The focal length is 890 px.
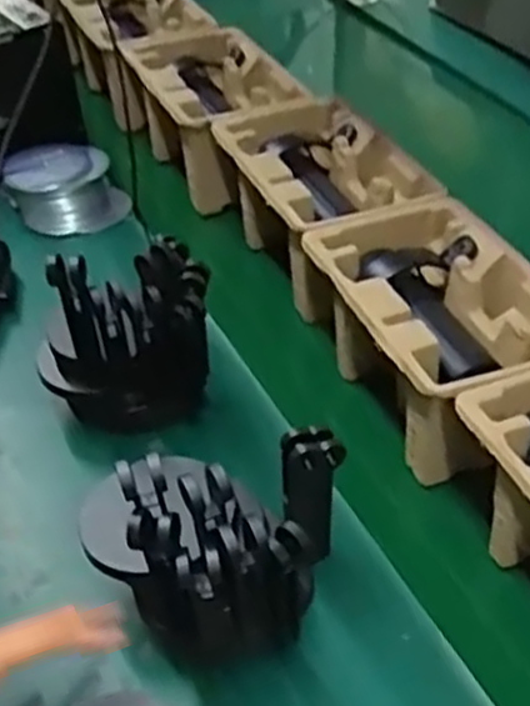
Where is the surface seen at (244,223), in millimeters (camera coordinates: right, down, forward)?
(-21, -125, 948)

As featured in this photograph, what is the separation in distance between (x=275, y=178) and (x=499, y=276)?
22.7 cm

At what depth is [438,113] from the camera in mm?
1570

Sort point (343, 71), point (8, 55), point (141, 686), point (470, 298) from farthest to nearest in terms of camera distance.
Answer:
point (343, 71)
point (8, 55)
point (470, 298)
point (141, 686)

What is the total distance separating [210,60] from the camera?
3.553 ft

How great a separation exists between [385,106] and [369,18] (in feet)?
0.659

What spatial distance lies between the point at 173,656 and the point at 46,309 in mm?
430

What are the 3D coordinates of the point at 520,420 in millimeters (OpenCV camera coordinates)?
(165, 46, 579)

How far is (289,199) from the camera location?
0.816 metres

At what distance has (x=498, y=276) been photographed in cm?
72.4

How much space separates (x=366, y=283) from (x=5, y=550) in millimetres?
337

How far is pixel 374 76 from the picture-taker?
156.3 centimetres

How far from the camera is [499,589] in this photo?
2.064ft

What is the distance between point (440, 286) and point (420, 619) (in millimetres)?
286

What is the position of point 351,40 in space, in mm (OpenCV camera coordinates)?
(136, -472, 1508)

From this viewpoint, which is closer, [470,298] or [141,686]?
[141,686]

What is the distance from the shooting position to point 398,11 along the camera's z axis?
140.5 cm

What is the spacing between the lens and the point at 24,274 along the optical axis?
90.9cm

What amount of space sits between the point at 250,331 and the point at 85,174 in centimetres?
23.6

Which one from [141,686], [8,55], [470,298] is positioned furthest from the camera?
[8,55]

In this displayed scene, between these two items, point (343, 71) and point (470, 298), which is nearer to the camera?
point (470, 298)

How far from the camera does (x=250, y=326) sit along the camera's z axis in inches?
38.17
